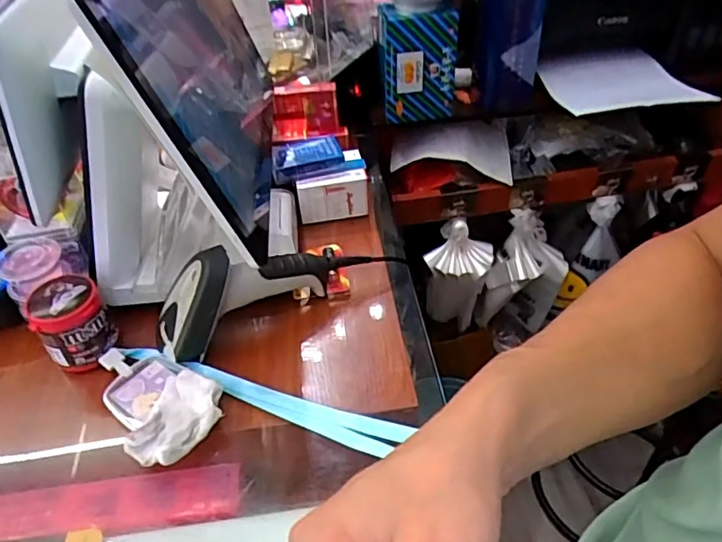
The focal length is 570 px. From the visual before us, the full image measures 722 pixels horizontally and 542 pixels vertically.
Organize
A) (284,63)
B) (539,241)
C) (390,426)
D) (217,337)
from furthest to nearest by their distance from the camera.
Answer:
(539,241)
(284,63)
(217,337)
(390,426)

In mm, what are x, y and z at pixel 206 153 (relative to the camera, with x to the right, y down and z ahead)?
(-250, -191, 929)

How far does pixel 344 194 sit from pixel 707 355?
483 millimetres

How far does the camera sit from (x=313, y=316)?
64.0cm

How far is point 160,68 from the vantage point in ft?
2.83

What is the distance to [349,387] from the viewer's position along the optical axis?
21.67 inches

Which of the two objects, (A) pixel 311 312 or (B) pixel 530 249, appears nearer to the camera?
(A) pixel 311 312

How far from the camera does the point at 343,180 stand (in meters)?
0.72

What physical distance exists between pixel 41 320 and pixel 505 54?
782 millimetres

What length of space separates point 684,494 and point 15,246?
23.84 inches

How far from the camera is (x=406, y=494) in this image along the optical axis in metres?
0.22

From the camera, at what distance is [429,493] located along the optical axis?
0.22 m

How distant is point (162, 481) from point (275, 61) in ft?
1.84

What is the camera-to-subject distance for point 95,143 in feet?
1.61

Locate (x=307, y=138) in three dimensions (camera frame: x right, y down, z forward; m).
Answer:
(-0.072, -0.179, 0.772)

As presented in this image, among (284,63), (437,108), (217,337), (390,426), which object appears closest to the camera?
(390,426)

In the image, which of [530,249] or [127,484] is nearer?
[127,484]

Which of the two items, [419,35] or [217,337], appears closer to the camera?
[217,337]

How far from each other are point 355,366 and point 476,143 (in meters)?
0.67

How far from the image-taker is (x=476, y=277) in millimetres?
1093

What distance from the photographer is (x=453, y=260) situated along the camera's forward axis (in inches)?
42.97

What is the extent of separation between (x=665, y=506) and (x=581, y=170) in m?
0.86

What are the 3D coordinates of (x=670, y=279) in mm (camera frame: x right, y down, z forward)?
(176, 5, 326)
